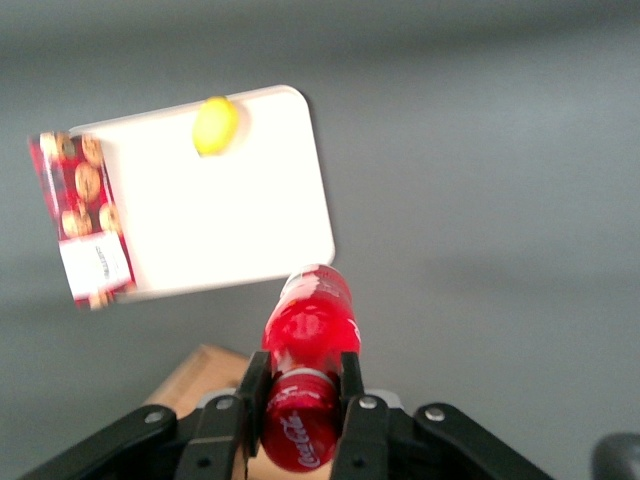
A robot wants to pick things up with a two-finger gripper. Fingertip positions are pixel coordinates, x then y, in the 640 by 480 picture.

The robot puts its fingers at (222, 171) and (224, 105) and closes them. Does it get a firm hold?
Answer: No

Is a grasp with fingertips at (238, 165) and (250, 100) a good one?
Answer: No

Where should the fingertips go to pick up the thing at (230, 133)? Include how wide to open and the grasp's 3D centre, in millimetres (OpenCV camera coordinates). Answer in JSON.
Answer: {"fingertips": [[195, 118], [241, 142]], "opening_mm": 73, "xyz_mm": [-146, -152, 530]}

